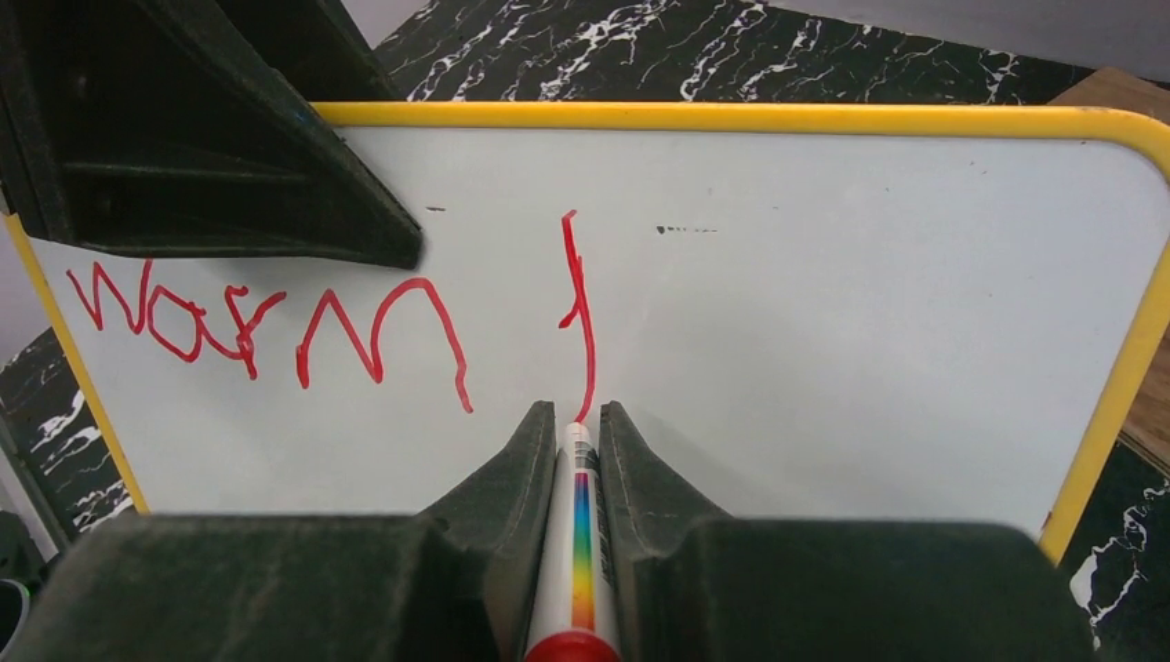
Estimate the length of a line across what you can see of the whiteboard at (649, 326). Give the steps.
Real span ≈ 33.0 cm
Edges: (60, 311), (1125, 339)
Apparent span = √((1125 − 60)² + (339 − 311)²) = 1065 px
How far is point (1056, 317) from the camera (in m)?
0.133
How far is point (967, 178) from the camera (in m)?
0.128
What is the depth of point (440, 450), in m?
0.196
